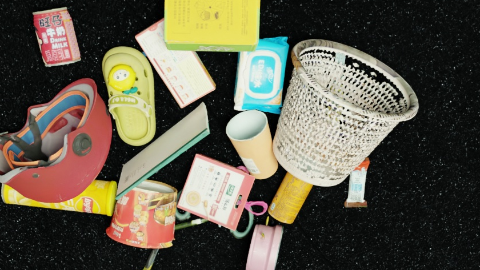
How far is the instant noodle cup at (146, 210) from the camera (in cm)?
103.0
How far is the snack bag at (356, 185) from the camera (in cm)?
105.8
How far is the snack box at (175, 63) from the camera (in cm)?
96.2
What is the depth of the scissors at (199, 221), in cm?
107.5
